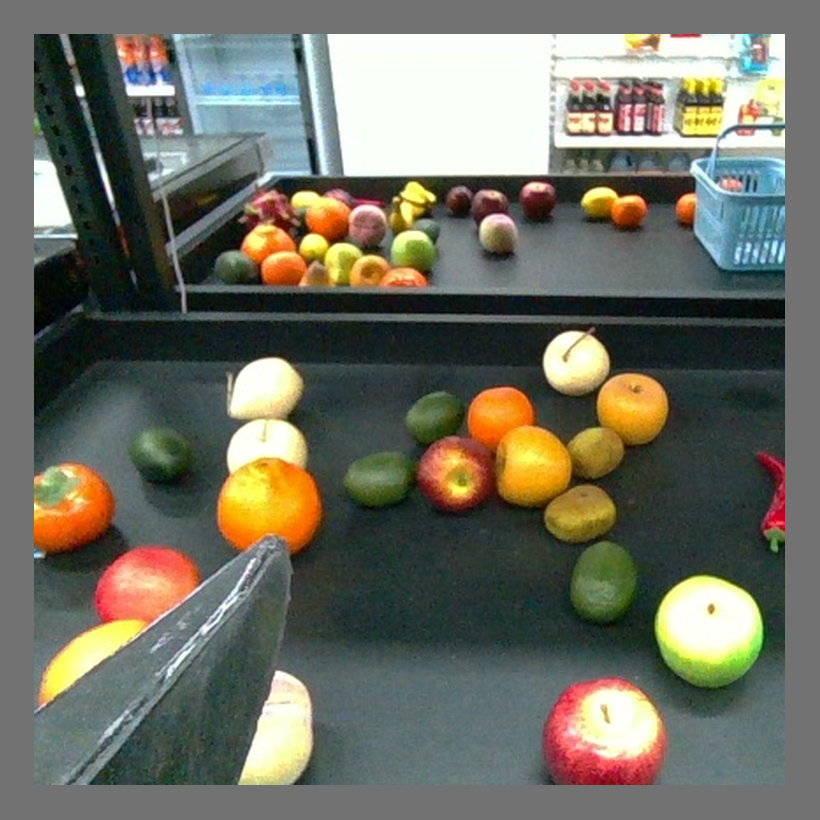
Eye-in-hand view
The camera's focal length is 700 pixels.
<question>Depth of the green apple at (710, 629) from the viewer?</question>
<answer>20.9 inches.</answer>
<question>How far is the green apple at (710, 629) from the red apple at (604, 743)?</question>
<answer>5.3 inches.</answer>
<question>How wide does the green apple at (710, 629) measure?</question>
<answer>3.2 inches.</answer>
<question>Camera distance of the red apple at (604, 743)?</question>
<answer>17.5 inches.</answer>
